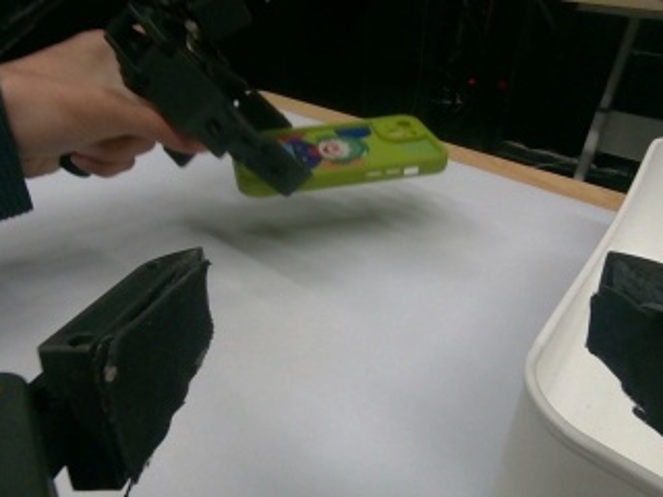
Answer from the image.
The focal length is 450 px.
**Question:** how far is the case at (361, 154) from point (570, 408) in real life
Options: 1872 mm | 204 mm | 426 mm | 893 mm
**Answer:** 204 mm

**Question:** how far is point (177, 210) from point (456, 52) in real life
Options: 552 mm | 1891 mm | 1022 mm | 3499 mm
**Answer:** 1891 mm

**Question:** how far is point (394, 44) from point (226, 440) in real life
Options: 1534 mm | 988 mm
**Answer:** 1534 mm

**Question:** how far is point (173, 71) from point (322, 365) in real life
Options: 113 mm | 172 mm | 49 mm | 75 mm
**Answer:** 172 mm

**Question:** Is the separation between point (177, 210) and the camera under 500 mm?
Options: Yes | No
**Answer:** Yes

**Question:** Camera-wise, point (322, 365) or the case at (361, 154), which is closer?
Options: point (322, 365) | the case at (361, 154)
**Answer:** point (322, 365)

